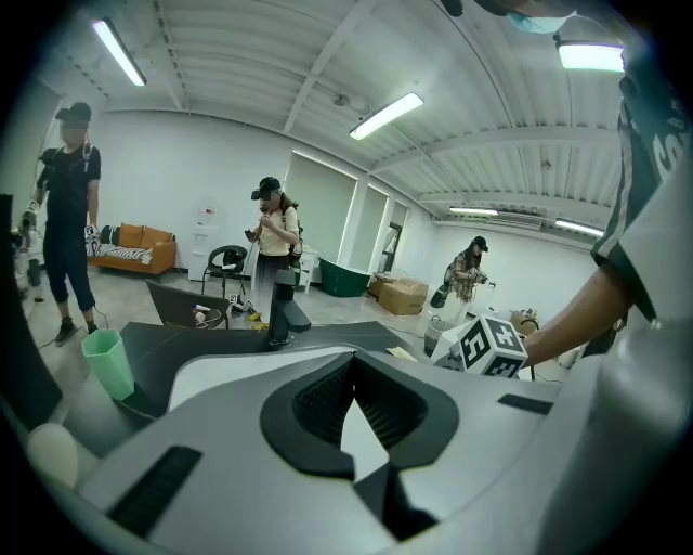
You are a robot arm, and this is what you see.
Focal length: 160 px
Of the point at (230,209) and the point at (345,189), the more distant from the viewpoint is the point at (345,189).
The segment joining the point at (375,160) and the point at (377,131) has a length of 99 centimeters.
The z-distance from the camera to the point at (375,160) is 310 centimeters.
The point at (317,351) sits 41 centimeters from the camera.
